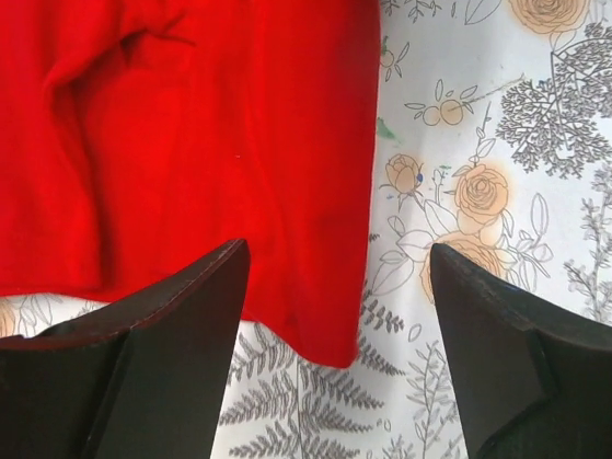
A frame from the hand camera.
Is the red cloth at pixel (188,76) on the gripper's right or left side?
left
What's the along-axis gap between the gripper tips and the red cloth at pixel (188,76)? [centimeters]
9.6 cm
